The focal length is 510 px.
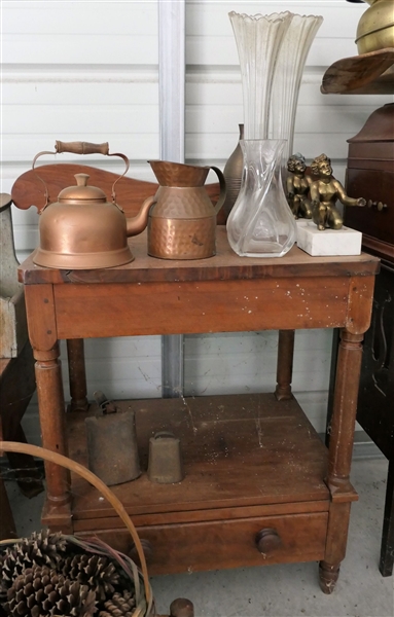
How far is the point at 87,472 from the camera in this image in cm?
75

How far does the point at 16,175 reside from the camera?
4.37 feet

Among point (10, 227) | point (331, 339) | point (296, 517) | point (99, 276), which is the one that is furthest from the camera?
point (331, 339)

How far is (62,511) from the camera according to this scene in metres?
0.98

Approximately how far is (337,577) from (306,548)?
154 mm

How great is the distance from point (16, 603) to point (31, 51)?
3.90 feet

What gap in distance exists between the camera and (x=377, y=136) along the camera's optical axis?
110cm

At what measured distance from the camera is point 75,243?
825 mm

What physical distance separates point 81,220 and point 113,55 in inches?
26.3

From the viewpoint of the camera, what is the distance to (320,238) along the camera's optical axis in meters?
0.91

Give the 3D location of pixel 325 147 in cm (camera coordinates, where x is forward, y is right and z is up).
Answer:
(142, 36, 45)

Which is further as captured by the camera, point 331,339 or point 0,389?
point 331,339

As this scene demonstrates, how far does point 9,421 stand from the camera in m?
1.19

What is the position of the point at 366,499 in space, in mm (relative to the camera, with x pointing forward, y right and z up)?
(1453, 483, -543)

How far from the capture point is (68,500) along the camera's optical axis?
3.26 ft

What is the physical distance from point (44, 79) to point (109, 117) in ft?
0.59

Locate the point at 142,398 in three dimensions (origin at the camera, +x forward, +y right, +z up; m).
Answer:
(1.54, -0.16, -0.27)

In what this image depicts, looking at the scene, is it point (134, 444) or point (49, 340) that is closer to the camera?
point (49, 340)

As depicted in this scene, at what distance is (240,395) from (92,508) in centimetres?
58

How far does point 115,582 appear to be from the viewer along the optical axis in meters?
0.82

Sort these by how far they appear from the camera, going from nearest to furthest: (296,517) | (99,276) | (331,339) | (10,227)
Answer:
(99,276)
(296,517)
(10,227)
(331,339)

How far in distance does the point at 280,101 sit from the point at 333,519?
0.89 meters
